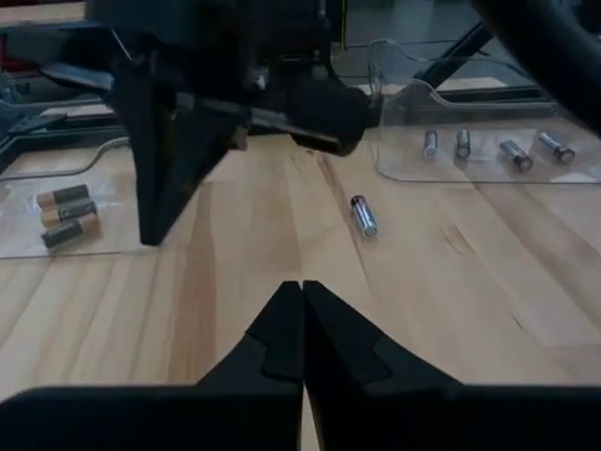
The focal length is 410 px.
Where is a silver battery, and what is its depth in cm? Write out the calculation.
Location: (562, 152)
Opposite edges: (538, 137), (572, 160)
Apparent size = √((572 - 538)² + (160 - 137)²) = 41 px
Actual size ≈ 4.2 cm
Depth = focal length · actual size / apparent size = 410 · 4.2 / 41 = 42.0 cm
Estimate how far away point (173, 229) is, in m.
0.369
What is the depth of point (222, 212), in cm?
38.8
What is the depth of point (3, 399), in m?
0.237
